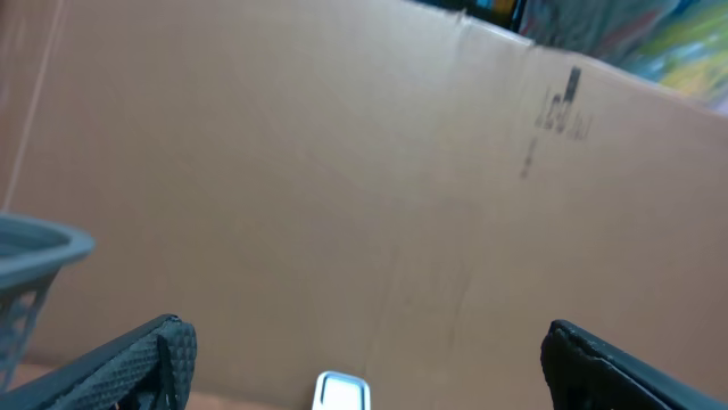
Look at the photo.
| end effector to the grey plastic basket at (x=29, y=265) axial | 14.7 cm. |
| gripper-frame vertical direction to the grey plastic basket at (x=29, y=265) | Down. |
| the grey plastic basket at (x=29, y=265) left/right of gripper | Left. |
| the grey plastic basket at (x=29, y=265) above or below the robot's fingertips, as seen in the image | Above. |
